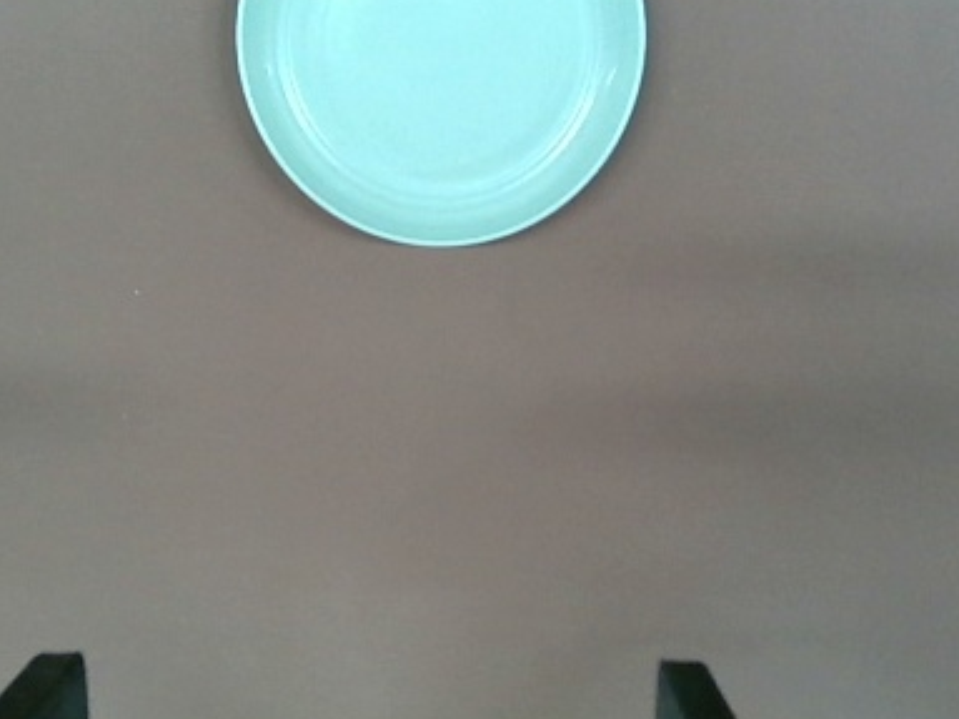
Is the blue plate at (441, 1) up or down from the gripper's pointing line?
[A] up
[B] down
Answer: [A]
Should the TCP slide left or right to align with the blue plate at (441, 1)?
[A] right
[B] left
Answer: [A]
